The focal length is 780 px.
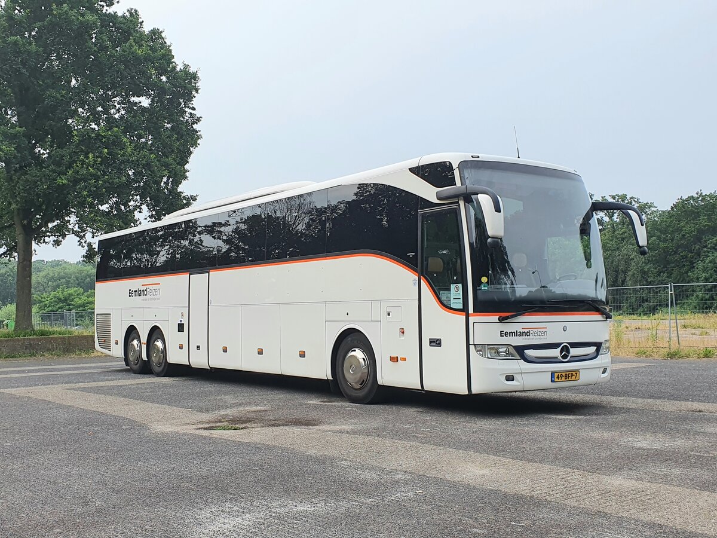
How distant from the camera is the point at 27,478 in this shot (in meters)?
6.65

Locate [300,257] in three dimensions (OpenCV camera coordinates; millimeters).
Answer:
(-975, -195, 13031)

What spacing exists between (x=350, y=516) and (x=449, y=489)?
3.49 ft

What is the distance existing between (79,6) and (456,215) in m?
22.6

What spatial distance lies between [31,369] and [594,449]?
17.8 metres

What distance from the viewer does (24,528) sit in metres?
5.04

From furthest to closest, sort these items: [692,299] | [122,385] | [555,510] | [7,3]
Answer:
[7,3]
[692,299]
[122,385]
[555,510]

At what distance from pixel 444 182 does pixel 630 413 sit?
153 inches

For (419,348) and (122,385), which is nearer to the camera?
(419,348)

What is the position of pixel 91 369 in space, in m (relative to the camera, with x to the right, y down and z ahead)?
(-7.13, 2.67, 20.81)

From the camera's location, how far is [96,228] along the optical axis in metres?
26.8

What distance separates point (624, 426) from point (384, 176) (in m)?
4.75

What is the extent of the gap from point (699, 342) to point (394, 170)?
542 inches

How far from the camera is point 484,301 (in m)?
9.70

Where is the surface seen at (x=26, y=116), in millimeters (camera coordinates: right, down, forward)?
(-11414, -5250, 26781)

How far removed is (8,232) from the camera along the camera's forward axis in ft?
98.9

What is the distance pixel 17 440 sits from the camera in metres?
8.73

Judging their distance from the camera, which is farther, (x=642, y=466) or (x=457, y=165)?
(x=457, y=165)

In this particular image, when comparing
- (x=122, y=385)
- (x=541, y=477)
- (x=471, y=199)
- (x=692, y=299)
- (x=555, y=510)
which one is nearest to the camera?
(x=555, y=510)

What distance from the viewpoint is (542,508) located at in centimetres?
530

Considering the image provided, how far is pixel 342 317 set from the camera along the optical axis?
1195cm

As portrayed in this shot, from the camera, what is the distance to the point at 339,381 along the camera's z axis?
12.1 m
